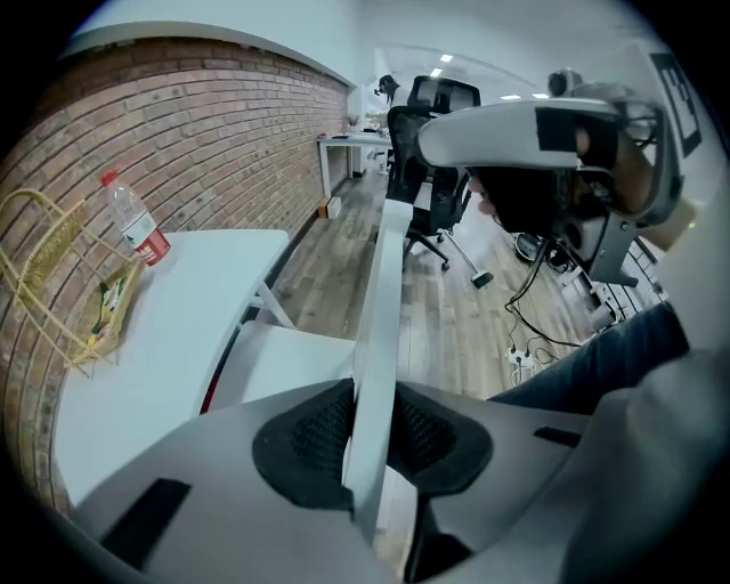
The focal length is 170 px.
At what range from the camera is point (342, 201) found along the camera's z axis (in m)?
2.010

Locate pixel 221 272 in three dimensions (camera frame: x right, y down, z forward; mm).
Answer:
(-238, -38, 232)

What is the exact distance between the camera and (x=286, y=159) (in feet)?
3.218

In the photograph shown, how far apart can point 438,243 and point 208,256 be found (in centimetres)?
170.5

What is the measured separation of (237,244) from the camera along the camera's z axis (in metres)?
0.271

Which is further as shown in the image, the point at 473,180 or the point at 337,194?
the point at 337,194

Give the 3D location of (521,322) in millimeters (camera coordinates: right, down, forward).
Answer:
(1197, 211, 1069)

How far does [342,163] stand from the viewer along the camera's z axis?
6.980 ft

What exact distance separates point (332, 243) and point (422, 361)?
3.843 feet

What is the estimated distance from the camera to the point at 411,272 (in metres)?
1.308

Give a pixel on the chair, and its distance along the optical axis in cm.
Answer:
[408,157], 79.3 cm

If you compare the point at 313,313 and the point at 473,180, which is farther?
the point at 313,313

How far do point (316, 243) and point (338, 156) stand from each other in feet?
4.715

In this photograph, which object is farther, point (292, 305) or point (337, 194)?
point (337, 194)

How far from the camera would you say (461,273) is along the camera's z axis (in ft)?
4.406

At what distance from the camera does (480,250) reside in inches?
62.15

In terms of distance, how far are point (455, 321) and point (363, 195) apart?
196.4cm

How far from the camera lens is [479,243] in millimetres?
1657
